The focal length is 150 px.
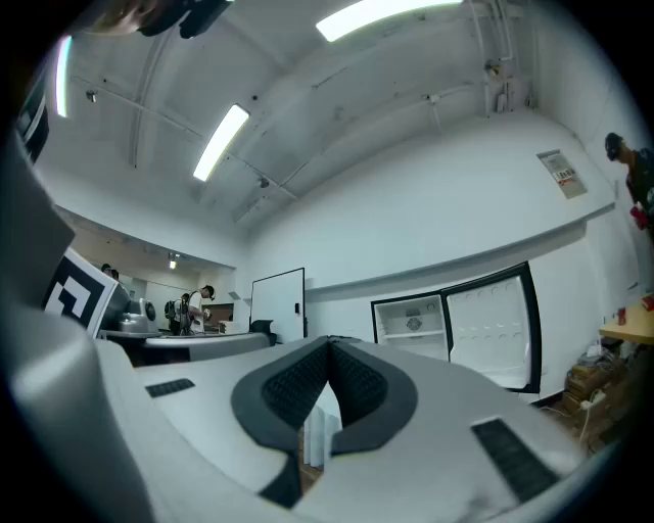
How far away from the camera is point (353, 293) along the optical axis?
1.63m

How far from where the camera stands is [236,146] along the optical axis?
161.5cm

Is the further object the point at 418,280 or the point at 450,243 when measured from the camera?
the point at 418,280

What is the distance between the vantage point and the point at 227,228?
115.75 inches

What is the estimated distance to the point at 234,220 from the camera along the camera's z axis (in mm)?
3060

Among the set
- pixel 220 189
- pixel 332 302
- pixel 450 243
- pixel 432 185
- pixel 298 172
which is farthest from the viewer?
pixel 220 189

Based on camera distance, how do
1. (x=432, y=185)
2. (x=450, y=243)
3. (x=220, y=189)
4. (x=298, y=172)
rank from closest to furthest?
1. (x=450, y=243)
2. (x=432, y=185)
3. (x=298, y=172)
4. (x=220, y=189)

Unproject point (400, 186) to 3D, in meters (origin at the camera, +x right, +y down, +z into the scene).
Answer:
(0.768, -0.778, 1.471)

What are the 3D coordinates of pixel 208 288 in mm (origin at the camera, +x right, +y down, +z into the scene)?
(-2145, 529, 2352)

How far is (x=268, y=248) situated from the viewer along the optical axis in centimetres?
263.1

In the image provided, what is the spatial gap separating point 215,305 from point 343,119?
16.174 ft

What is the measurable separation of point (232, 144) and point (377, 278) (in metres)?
2.44

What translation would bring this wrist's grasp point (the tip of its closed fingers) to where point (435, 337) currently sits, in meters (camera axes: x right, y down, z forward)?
(0.664, 0.426, 0.664)

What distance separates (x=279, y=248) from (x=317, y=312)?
1198 millimetres

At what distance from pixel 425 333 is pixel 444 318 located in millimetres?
160

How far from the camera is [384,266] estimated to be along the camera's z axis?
137.0 centimetres

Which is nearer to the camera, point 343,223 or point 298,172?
point 343,223

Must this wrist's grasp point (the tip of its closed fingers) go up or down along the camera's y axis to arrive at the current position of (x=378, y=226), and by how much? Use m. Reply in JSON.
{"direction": "up", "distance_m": 0.389}

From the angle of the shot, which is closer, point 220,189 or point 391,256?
point 391,256

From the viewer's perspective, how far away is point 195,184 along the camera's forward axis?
221.5 cm

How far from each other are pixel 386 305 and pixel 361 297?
723mm

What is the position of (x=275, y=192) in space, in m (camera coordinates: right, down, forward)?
(-0.889, -1.127, 2.409)

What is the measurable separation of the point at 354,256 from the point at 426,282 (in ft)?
2.42

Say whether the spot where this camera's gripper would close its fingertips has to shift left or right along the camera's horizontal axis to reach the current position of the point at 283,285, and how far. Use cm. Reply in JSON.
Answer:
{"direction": "left", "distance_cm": 55.7}

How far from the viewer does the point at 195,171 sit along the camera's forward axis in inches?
58.37

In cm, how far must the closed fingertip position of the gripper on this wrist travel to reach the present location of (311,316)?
191.0

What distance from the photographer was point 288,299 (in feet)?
5.82
